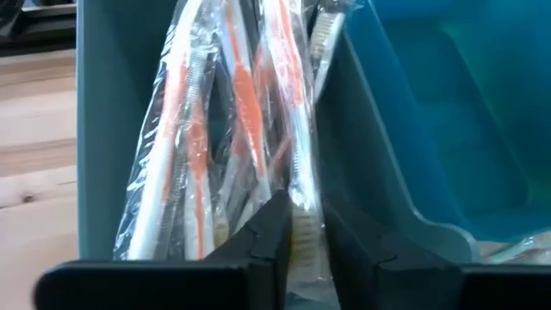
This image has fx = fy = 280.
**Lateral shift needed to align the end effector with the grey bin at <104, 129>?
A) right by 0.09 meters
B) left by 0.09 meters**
B) left by 0.09 meters

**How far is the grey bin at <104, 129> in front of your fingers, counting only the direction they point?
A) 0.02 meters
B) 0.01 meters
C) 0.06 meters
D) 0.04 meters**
A) 0.02 meters

